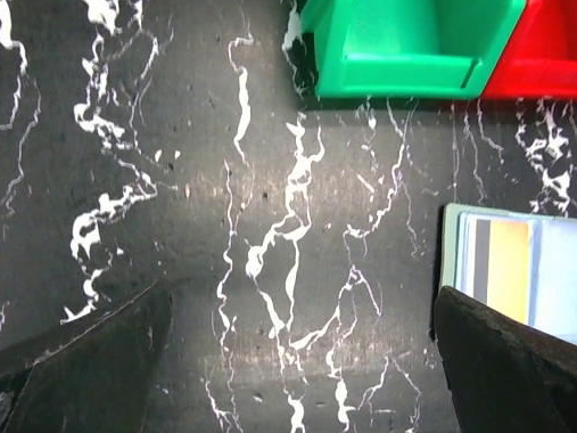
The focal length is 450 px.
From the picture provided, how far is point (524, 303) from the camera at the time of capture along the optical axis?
0.34 m

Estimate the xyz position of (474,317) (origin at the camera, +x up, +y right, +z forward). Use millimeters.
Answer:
(-25, 47, 110)

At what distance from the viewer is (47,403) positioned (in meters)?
0.08

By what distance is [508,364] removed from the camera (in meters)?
0.09

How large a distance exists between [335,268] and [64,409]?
0.784ft

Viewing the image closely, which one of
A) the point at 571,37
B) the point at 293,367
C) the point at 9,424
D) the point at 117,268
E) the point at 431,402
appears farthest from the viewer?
the point at 571,37

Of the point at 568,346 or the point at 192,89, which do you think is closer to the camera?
the point at 568,346

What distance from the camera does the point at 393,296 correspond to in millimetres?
320

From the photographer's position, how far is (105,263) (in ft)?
0.92

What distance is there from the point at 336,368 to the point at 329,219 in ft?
0.34

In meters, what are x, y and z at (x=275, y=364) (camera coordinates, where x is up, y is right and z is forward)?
(-0.100, -0.008, 0.298)

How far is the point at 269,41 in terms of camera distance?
311mm

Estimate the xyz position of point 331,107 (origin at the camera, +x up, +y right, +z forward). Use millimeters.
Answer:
(77, 31, 318)

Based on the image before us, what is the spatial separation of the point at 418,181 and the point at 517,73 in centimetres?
9.9

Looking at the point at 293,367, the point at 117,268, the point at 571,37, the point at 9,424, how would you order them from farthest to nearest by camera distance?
the point at 571,37
the point at 293,367
the point at 117,268
the point at 9,424

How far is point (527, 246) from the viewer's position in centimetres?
33.8

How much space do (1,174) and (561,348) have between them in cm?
29.5

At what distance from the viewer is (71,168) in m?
0.28

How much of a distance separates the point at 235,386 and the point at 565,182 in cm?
30.8

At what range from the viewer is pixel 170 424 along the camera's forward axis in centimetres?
28.1

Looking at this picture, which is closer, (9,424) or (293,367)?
(9,424)

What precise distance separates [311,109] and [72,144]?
0.510 feet

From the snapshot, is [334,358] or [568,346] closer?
[568,346]
